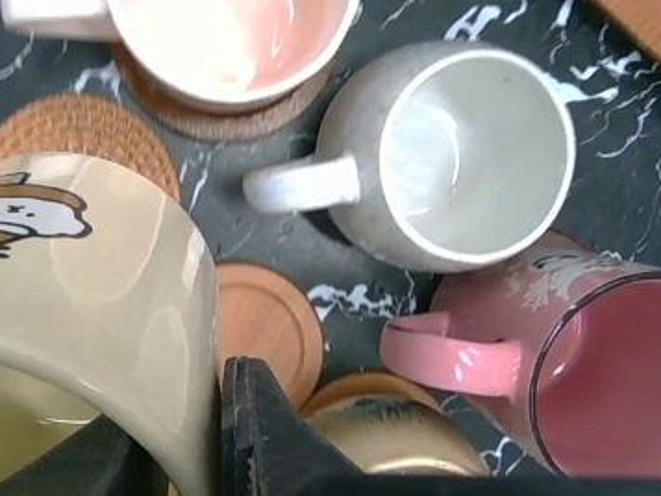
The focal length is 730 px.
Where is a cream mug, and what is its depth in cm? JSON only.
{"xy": [447, 176], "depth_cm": 34.7}
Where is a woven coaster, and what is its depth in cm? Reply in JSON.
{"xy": [86, 134], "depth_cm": 33.9}
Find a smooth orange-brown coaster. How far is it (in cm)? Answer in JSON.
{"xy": [271, 313], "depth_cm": 36.0}
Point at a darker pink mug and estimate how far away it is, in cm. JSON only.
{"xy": [637, 372], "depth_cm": 31.3}
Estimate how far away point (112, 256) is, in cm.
12.7
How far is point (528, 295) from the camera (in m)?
0.276
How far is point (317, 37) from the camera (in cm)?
27.1
